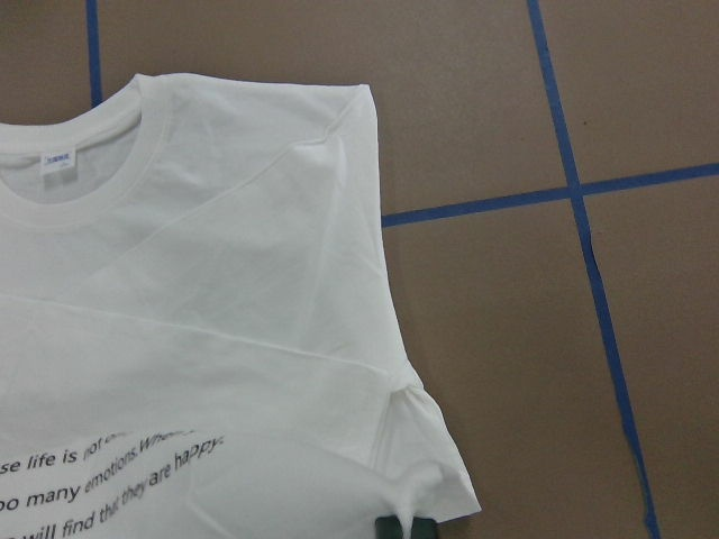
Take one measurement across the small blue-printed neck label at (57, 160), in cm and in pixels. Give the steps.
Actual span ~ 3.1 cm
Endpoints: (40, 164), (74, 158)
Span in pixels = sqrt((74 - 40)**2 + (164 - 158)**2) = 35 px
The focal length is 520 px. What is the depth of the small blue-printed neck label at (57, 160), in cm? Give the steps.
Depth = focal length * actual span / span in pixels = 520 * 3.1 / 35 = 46.1 cm
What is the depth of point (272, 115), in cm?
45.4
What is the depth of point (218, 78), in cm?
46.4
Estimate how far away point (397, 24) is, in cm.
46.4
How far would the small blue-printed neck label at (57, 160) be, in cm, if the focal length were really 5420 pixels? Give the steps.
Depth = focal length * actual span / span in pixels = 5420 * 3.1 / 35 = 480.1 cm
